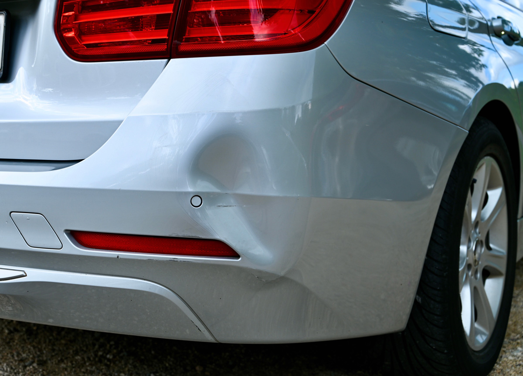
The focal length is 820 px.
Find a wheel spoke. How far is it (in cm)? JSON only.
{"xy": [480, 188], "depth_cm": 194.2}
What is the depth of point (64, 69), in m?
1.526
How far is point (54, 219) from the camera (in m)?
1.469
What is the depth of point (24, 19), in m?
1.558
